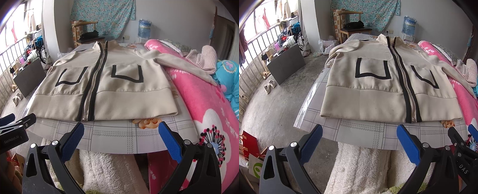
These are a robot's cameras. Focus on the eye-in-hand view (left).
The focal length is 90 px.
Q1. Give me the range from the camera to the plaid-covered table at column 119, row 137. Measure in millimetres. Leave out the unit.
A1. 187

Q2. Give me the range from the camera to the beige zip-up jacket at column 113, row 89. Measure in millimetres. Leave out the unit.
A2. 267

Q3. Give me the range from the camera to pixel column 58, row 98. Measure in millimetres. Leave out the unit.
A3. 240

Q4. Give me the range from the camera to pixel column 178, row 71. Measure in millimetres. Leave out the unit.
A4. 346

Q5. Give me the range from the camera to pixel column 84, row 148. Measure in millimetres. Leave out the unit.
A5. 164

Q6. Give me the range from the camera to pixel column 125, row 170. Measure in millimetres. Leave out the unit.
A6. 155

